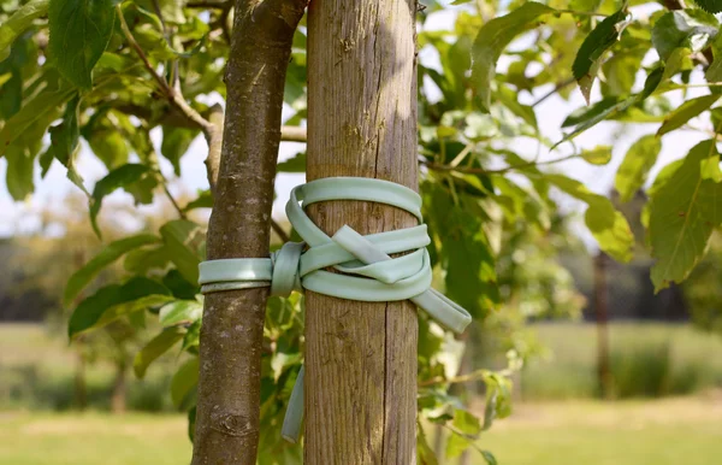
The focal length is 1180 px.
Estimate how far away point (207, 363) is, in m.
0.711
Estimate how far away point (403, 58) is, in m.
0.723
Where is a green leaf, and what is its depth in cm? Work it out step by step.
Position in the image: (611, 107)
Edge pixels: (551, 147), (663, 75)
Size in pixels = sqrt((663 - 551)^2 + (147 - 75)^2) = 133 px
True size: about 8.6 cm
Distance = focal length * true size / size in pixels = 1180 * 8.6 / 133 = 76.3 cm
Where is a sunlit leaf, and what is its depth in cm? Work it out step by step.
Position in the image: (104, 263)
Edge pixels: (63, 295), (149, 234)
Size in pixels = sqrt((149 - 63)^2 + (295 - 234)^2) = 105 px
True size: about 8.6 cm
Distance = focal length * true size / size in pixels = 1180 * 8.6 / 105 = 96.6 cm
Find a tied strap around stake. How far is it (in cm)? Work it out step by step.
Position in the image: (345, 259)
Edge pixels: (201, 290), (427, 245)
Size in pixels = sqrt((427 - 201)^2 + (290 - 245)^2) = 230 px
True size: about 13.9 cm
Distance = focal length * true size / size in pixels = 1180 * 13.9 / 230 = 71.3 cm
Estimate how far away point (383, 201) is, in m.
0.702
